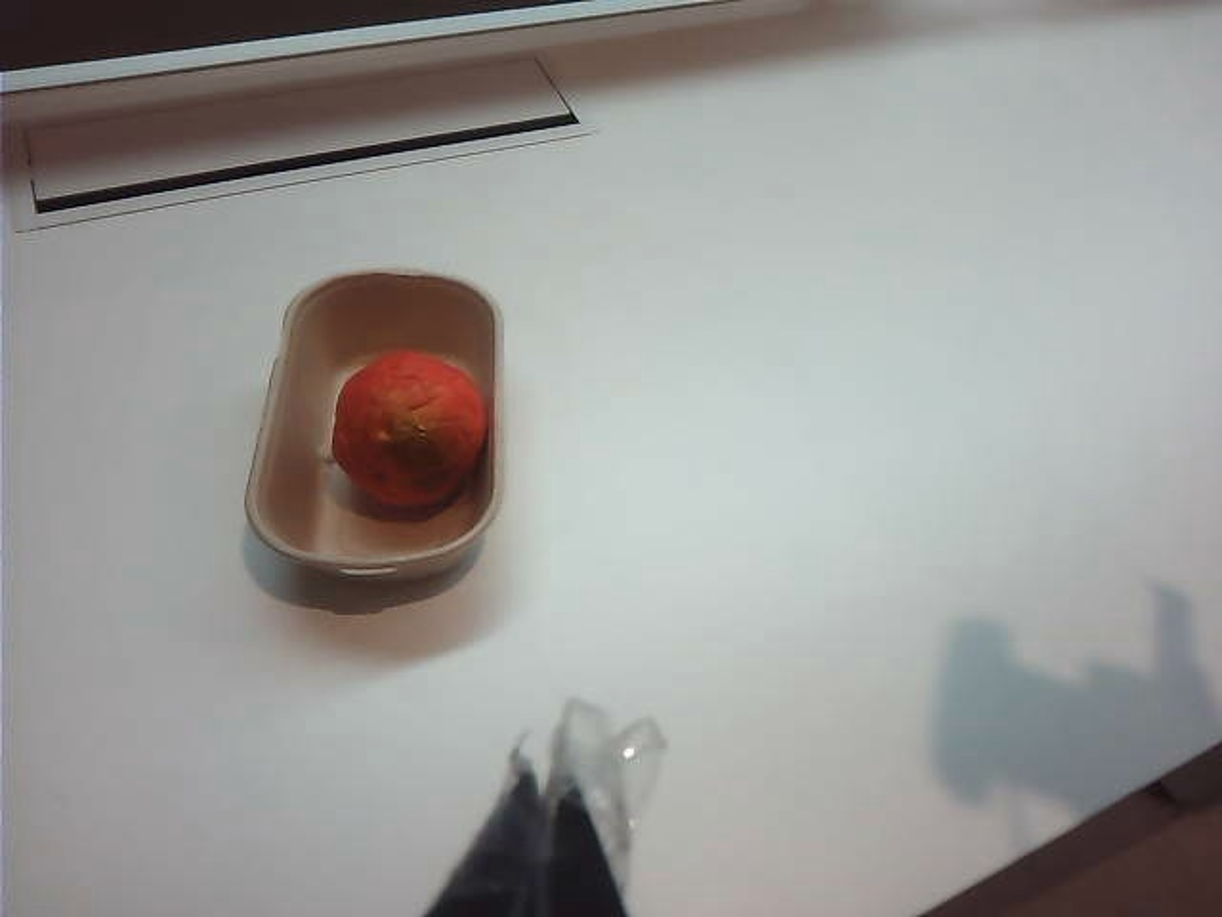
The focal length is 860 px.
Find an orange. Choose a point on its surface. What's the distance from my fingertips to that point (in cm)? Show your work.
Where the fingertips would meet: at (542, 808), depth ≈ 9.5 cm
Orange: at (409, 426), depth ≈ 39.8 cm
Forward = object depth - fingertip depth = 39.8 - 9.5 = 30.3 cm
Right of the fingertips ≈ -9.1 cm
Down from the fingertips ≈ -5.4 cm
Distance = √(forward² + right² + down²) = √(30.3² + (-9.1)² + (-5.4)²) = 32.1 cm
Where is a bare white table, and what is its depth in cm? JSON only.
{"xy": [860, 383], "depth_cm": 53.7}
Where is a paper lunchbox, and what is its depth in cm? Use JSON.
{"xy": [289, 449], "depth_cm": 42.8}
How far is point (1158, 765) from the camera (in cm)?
41.1
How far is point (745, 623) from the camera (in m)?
0.431
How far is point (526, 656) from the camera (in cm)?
40.9
